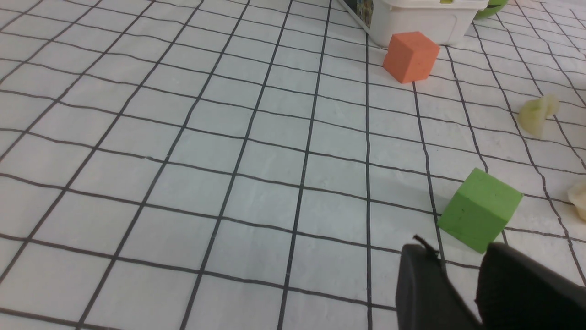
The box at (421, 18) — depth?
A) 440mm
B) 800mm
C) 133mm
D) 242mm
A

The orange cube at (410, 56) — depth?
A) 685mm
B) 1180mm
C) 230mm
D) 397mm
D

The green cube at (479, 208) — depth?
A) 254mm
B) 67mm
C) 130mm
A

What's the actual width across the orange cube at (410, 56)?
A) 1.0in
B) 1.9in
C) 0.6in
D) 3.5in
B

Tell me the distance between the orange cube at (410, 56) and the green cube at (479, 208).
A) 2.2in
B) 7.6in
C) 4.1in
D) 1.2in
B

